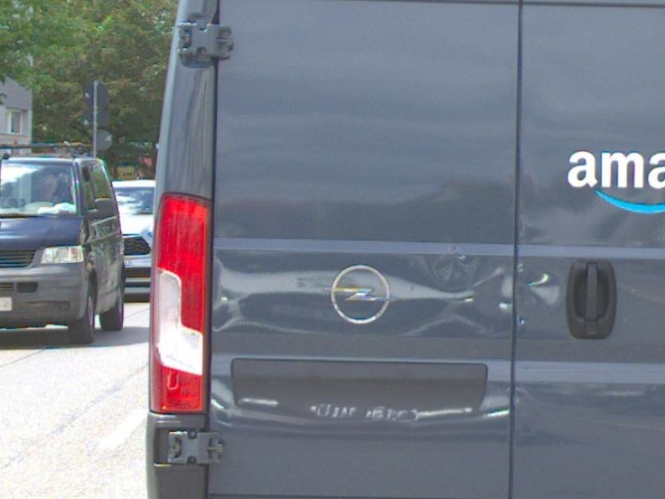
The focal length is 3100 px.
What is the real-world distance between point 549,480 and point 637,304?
522mm

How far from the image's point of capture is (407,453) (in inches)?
327

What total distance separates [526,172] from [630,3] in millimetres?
534

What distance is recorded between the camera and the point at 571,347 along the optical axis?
8245 millimetres

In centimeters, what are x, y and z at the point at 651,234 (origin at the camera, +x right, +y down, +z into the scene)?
(85, -4, 823)

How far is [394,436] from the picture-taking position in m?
8.25

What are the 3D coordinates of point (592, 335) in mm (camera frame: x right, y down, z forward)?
(694, 230, 8252)

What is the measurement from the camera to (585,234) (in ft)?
27.1

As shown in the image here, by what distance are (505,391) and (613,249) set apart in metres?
0.48

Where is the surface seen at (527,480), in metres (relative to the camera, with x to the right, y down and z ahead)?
(0.52, 0.61, 8.24)

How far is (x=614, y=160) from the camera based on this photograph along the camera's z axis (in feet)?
27.0

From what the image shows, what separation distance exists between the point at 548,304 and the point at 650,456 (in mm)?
486

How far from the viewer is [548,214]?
8.26 meters

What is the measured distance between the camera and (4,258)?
100 feet

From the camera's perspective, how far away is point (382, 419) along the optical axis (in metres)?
8.35

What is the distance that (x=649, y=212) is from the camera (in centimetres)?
822
